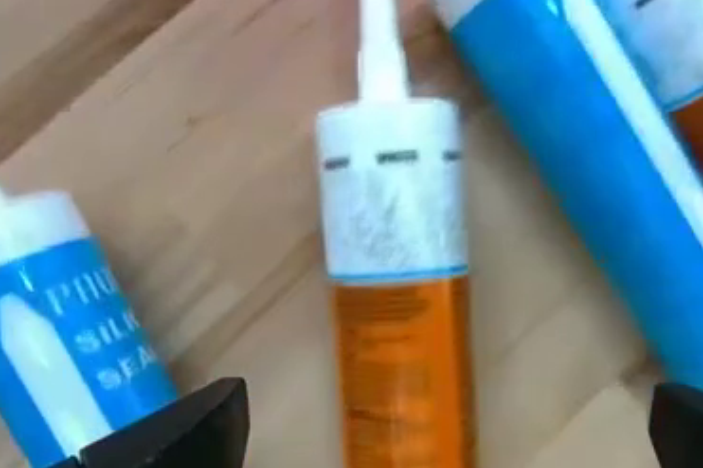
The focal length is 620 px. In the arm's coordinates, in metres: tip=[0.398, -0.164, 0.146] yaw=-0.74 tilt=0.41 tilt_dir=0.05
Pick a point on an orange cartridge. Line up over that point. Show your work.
Orange cartridge: at (402, 387)
Spot straight below the gripper: (349, 344)
Offset right in the picture ~ 0.016 m
Offset up in the picture ~ -0.013 m
Picture right, in the arm's axes = (cos(yaw), sin(yaw)) = (cos(-0.74), sin(-0.74)) = (0.738, -0.674)
Picture up, in the arm's axes = (-sin(yaw), cos(yaw)) = (0.674, 0.738)
Move = offset right * picture right + offset up * picture up = 0.016 * (0.738, -0.674) + (-0.013) * (0.674, 0.738) = (0.003, -0.020) m
Goal = tip + move = (0.398, -0.164) + (0.003, -0.020) = (0.401, -0.184) m
Distance to move = sqrt(0.003**2 + (-0.020)**2) = 0.02022 m
Lined up already (within 0.02 m)? 0.02022 >= 0.02, so no
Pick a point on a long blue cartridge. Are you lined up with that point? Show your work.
Long blue cartridge: at (620, 169)
Spot straight below the gripper: (349, 344)
Offset right in the picture ~ 0.094 m
Offset up in the picture ~ 0.062 m
Picture right, in the arm's axes = (cos(yaw), sin(yaw)) = (cos(-0.74), sin(-0.74)) = (0.738, -0.674)
Picture up, in the arm's axes = (-sin(yaw), cos(yaw)) = (0.674, 0.738)
Move = offset right * picture right + offset up * picture up = 0.094 * (0.738, -0.674) + 0.062 * (0.674, 0.738) = (0.111, -0.018) m
Goal = tip + move = (0.398, -0.164) + (0.111, -0.018) = (0.509, -0.182) m
Distance to move = sqrt(0.111**2 + (-0.018)**2) = 0.112 m
Lined up (within 0.02 m)? 0.112 >= 0.02, so no
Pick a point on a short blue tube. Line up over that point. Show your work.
Short blue tube: at (82, 340)
Spot straight below the gripper: (349, 344)
Offset right in the picture ~ -0.083 m
Offset up in the picture ~ 0.004 m
Picture right, in the arm's axes = (cos(yaw), sin(yaw)) = (cos(-0.74), sin(-0.74)) = (0.738, -0.674)
Picture up, in the arm's axes = (-sin(yaw), cos(yaw)) = (0.674, 0.738)
Move = offset right * picture right + offset up * picture up = -0.083 * (0.738, -0.674) + 0.004 * (0.674, 0.738) = (-0.059, 0.059) m
Goal = tip + move = (0.398, -0.164) + (-0.059, 0.059) = (0.339, -0.105) m
Distance to move = sqrt((-0.059)**2 + 0.059**2) = 0.083 m
Lined up already (within 0.02 m)? 0.083 >= 0.02, so no
